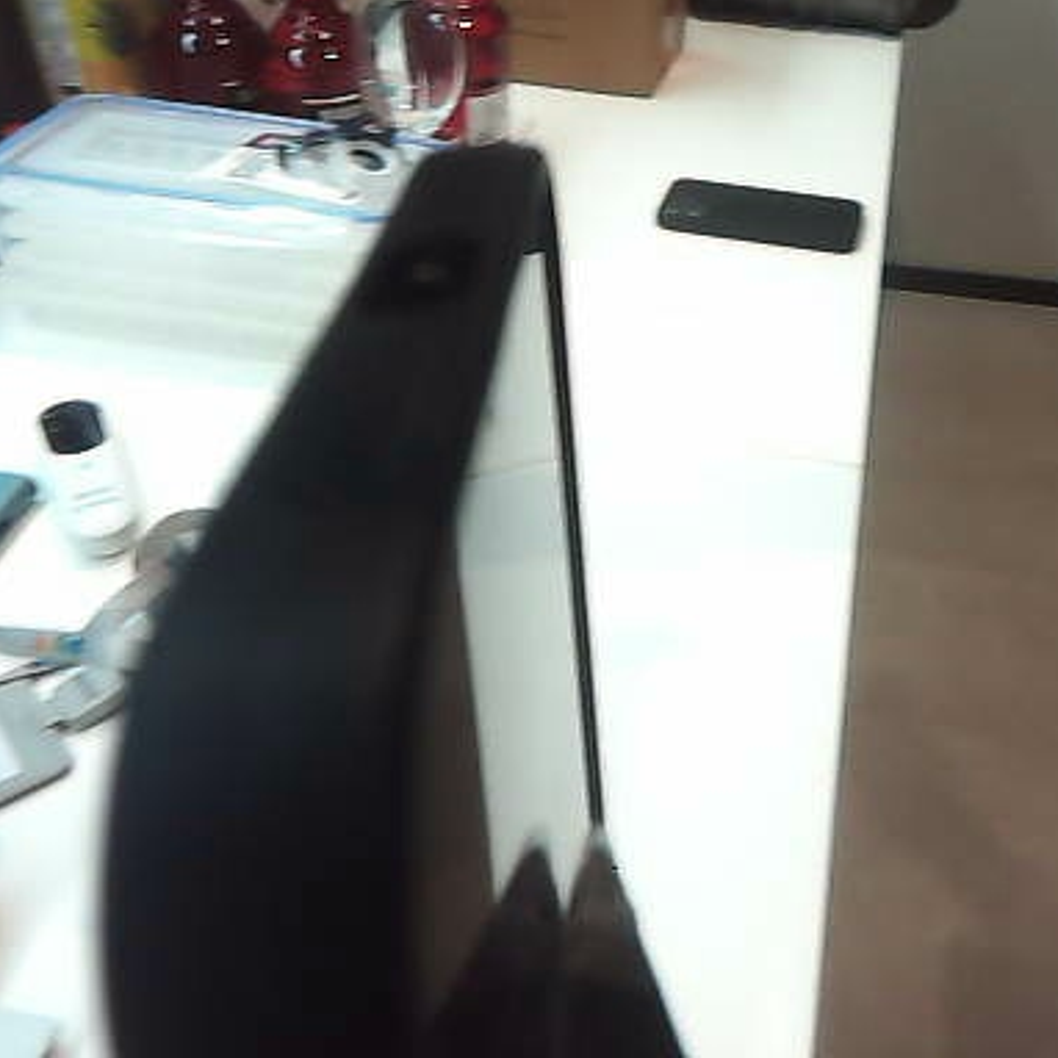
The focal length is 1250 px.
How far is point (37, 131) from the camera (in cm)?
85.4
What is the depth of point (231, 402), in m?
0.798
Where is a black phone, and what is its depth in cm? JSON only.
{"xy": [702, 206], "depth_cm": 103.9}
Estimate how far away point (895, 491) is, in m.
1.969
